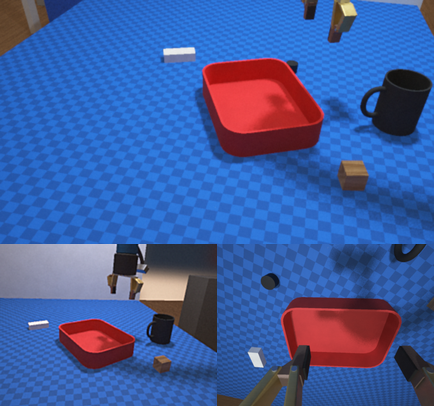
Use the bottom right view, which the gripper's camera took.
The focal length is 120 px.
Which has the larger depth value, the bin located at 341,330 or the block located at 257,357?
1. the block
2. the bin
1. the block
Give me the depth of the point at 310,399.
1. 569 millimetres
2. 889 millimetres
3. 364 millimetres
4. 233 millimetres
1. 569 millimetres
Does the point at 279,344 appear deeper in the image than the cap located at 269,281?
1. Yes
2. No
1. Yes
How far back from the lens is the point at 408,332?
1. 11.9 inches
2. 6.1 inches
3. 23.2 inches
1. 11.9 inches
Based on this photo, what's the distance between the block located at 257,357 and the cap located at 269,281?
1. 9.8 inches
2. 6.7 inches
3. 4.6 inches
1. 9.8 inches
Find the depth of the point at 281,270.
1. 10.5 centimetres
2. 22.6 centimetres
2. 22.6 centimetres
